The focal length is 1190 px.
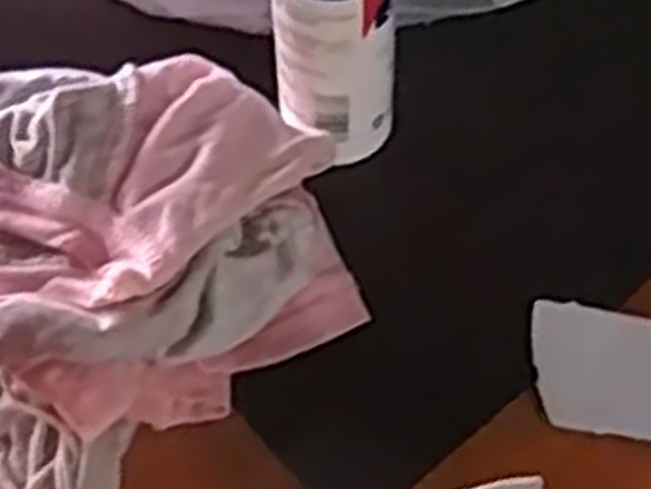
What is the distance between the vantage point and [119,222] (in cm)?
33.5

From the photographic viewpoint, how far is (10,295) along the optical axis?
0.335 m

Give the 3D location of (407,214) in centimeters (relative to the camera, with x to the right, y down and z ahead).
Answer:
(2.7, -1.0, 40.1)

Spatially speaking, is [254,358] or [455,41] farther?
[455,41]

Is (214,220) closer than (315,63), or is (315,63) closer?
(214,220)

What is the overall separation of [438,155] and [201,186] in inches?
4.34

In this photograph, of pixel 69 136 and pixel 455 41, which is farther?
pixel 455 41

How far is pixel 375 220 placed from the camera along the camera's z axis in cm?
39.9

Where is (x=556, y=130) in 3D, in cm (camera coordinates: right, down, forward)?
(8.0, -3.9, 42.1)

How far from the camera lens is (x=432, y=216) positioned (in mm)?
401

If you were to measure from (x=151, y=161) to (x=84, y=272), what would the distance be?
1.44 inches

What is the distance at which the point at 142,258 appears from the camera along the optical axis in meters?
0.327

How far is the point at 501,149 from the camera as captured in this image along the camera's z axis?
1.371ft

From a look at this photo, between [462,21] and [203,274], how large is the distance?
6.51 inches

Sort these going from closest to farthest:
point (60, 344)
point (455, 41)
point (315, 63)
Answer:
point (60, 344) → point (315, 63) → point (455, 41)

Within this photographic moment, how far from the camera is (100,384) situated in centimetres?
34.2

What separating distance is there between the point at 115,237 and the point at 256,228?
0.131 feet

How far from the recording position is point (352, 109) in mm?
384

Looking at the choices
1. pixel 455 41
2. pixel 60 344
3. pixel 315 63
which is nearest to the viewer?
pixel 60 344

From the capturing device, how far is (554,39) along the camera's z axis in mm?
437

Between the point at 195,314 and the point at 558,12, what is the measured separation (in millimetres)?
194

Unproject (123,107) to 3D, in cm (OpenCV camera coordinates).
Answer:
(-5.9, -3.9, 34.9)

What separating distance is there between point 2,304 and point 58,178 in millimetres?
40
